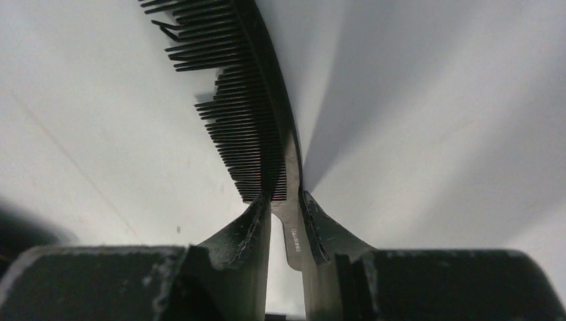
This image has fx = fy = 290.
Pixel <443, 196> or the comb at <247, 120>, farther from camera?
Of pixel <443, 196> and the comb at <247, 120>, the one sitting further away is pixel <443, 196>.
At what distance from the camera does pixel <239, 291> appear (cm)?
Seen from the camera, pixel <239, 291> lies at a depth of 5.3 cm.
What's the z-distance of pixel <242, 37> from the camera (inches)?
Pixel <242, 37> appears at a camera distance of 3.5 in.
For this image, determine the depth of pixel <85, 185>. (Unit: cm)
The distance from the camera to pixel <85, 185> is 15.7 cm.
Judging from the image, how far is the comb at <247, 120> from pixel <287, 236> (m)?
From the comb at <247, 120> to pixel <287, 236> it is 0.092 m.
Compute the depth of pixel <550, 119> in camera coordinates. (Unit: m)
The camera sees pixel <550, 119> at a depth of 0.107 m.
